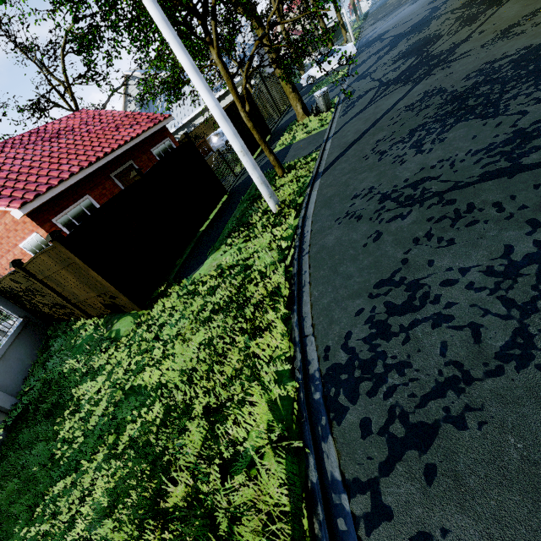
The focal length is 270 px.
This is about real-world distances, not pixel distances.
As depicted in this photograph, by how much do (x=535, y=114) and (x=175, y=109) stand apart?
2786 centimetres

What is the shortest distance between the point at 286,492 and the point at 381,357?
158cm

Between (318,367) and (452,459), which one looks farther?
(318,367)

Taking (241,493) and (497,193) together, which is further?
(497,193)

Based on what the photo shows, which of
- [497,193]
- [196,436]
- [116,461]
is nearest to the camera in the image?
[196,436]

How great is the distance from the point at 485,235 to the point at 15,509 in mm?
7931

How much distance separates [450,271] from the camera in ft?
10.7

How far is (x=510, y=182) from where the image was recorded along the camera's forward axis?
12.4 ft

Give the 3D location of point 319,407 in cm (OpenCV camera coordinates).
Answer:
(53, 151, 297)

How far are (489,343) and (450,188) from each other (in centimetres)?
285

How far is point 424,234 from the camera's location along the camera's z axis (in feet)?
12.9

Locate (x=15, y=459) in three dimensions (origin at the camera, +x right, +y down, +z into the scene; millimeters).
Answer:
(-4994, 3702, 5301)

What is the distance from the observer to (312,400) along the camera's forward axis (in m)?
3.08

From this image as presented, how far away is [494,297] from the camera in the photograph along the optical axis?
280cm

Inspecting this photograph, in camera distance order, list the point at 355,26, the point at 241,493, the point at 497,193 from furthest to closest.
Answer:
the point at 355,26
the point at 497,193
the point at 241,493

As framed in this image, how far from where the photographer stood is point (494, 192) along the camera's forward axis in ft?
12.5

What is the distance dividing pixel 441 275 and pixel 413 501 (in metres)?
2.33

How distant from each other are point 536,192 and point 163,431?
5850mm

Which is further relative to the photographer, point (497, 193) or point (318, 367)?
point (497, 193)

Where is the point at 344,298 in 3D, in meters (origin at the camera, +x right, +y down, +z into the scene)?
(1.06, 0.41, 3.88)

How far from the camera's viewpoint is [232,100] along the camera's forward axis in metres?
23.1

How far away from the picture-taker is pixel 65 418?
544 cm

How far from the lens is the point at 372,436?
2.50 metres
